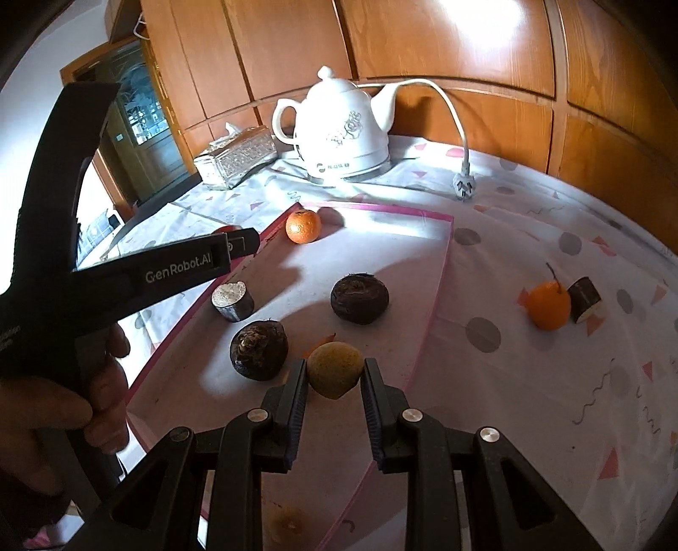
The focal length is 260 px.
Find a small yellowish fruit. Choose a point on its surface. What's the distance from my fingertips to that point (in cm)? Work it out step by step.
Where the fingertips would meet: pixel (335, 368), depth: about 12.9 cm
Small yellowish fruit: pixel (335, 368), depth: about 11.1 cm
Ahead = object depth - fingertip depth = 11.1 - 12.9 = -1.8 cm
Right of the fingertips: about 0.0 cm
Down from the fingertips: about -0.5 cm
Total distance = sqrt(ahead^2 + right^2 + down^2) = sqrt((-1.8)^2 + 0.0^2 + (-0.5)^2) = 1.9 cm
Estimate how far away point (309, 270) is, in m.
0.25
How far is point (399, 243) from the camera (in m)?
0.26
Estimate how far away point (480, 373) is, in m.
0.15
